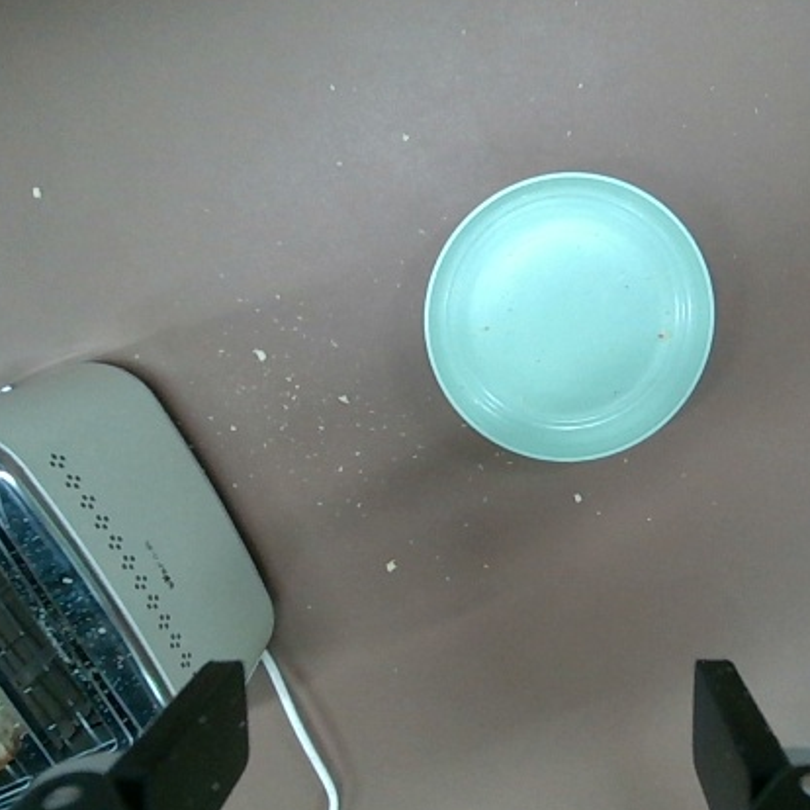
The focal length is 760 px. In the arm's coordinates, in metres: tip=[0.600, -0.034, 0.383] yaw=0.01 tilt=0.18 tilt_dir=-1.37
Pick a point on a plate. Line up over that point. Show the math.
Plate: pixel (568, 312)
Going straight down, the gripper lands at: (486, 337)
Error right in the picture ≈ 0.057 m
Error up in the picture ≈ 0.016 m
Picture right, in the arm's axes = (cos(yaw), sin(yaw)) = (cos(0.01), sin(0.01)) = (1.000, 0.010)
Picture up, in the arm's axes = (-sin(yaw), cos(yaw)) = (-0.010, 1.000)
Move = error right × picture right + error up × picture up = 0.057 × (1.000, 0.010) + 0.016 × (-0.010, 1.000) = (0.057, 0.017) m
New position = tip + move = (0.600, -0.034) + (0.057, 0.017) = (0.657, -0.017) m
Distance to move = √(0.057² + 0.017²) = 0.059 m
Lined up before moving (within 0.02 m)? 0.059 ≥ 0.02, so no
